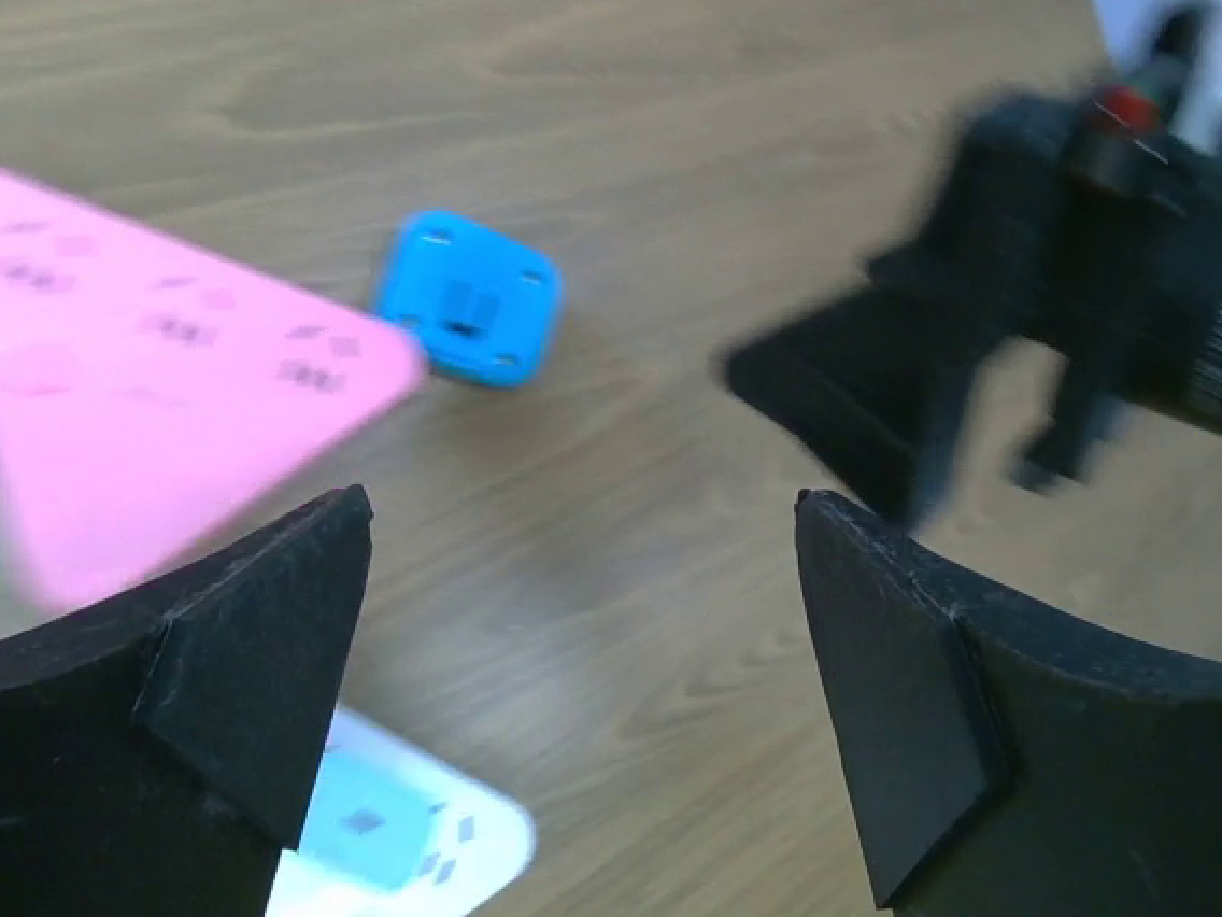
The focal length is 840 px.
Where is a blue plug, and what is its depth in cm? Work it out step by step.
Pixel: (470, 300)
Edges: (385, 262), (551, 339)
Size in the image = √((551 - 385)² + (339 - 262)²) = 183 px
Real size ≈ 6.9 cm
Distance from the camera = focal length · real size / size in the image = 840 · 6.9 / 183 = 31.7 cm
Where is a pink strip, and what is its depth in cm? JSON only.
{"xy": [117, 360], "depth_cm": 24.5}
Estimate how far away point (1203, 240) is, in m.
0.166
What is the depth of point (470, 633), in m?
0.325
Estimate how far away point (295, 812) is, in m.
0.118
